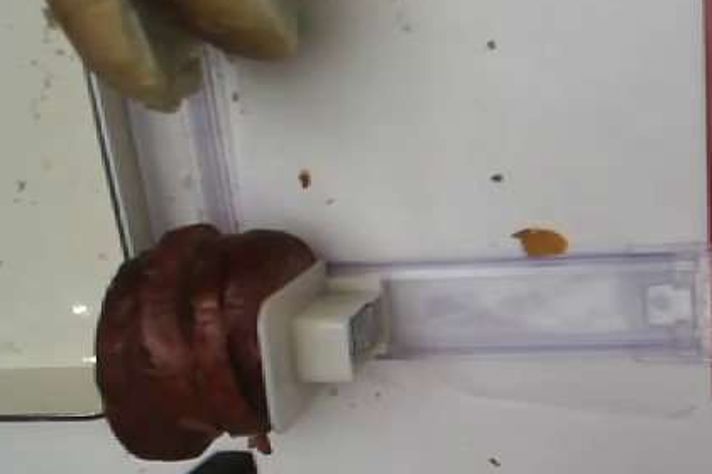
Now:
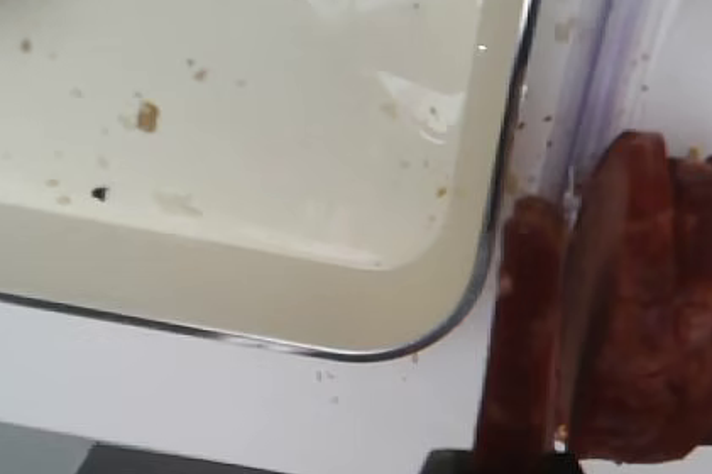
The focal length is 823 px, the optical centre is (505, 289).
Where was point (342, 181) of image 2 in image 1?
[92, 309]
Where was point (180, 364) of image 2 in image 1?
[40, 464]
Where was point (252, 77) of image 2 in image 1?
[26, 257]
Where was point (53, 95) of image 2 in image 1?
out of view
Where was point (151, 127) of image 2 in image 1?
out of view
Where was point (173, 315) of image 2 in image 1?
out of view
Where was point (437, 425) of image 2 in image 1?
out of view
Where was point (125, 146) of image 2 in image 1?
out of view
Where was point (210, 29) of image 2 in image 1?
out of view
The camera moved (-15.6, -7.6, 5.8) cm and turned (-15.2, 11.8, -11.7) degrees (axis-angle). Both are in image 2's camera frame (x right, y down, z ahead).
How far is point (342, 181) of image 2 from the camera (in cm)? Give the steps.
Same point in image 1: (92, 309)
Lens distortion: small
Without the rotation = (92, 309) rotated by (15.2, -11.8, 11.7) degrees = (-145, -48)
Shift in x = -145 - 342 = -487 px
Pixels from centre = -145 - 505 = -650 px
Depth = (focal length · move right - pixels from centre · move ahead) / shift = (823 · (-15.6) - (-650) · 5.8) / (-487) = (-12838.8 - (-3770)) / (-487) = -9068.8 / (-487) = 18.6 cm
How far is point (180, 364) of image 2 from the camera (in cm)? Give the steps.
Same point in image 1: (40, 464)
Lens distortion: small
Without the rotation = (40, 464) rotated by (15.2, -11.8, 11.7) degrees = (-220, 122)
Shift in x = -220 - 180 = -400 px
Pixels from centre = -220 - 505 = -725 px
Depth = (focal length · move right - pixels from centre · move ahead) / shift = (823 · (-15.6) - (-725) · 5.8) / (-400) = (-12838.8 - (-4205)) / (-400) = -8633.8 / (-400) = 21.6 cm
